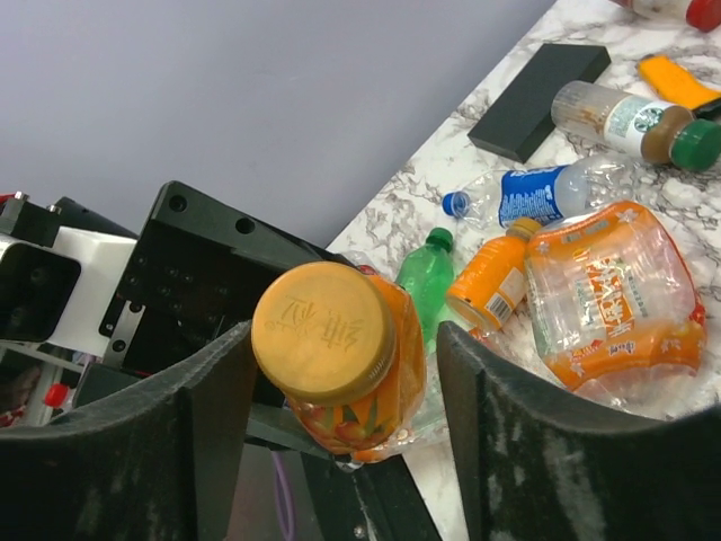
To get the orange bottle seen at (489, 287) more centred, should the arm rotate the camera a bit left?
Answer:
no
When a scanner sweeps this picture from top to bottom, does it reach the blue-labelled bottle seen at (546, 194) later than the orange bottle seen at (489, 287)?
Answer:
no
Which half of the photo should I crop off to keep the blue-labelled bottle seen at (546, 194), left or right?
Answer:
left
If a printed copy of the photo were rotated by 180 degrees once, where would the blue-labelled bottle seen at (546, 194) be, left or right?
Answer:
left
